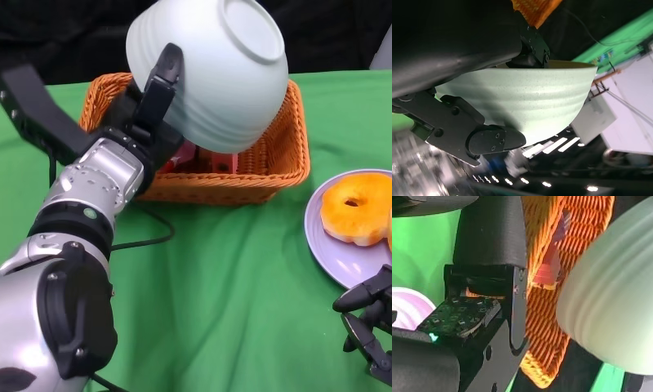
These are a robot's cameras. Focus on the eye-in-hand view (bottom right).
Less than 700 millimetres between the lens and the spot at (593, 309)? Return JSON.
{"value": true}
Tell me the depth offset from the spot at (586, 308) to the spot at (562, 353). Report lengths in millimetres. A rough figure will do. Return JSON.
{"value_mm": 108}
Which of the spot at (566, 390) and the spot at (399, 288) is the camera farther from? Return JSON.
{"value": "spot at (566, 390)"}
How far is the spot at (566, 390) away from the spot at (435, 249), in millimetres? A rough figure will do. Return JSON.
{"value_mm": 650}
Compare the depth of the spot at (392, 292) and the spot at (435, 249). Which is farther? Return JSON.
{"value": "spot at (435, 249)"}
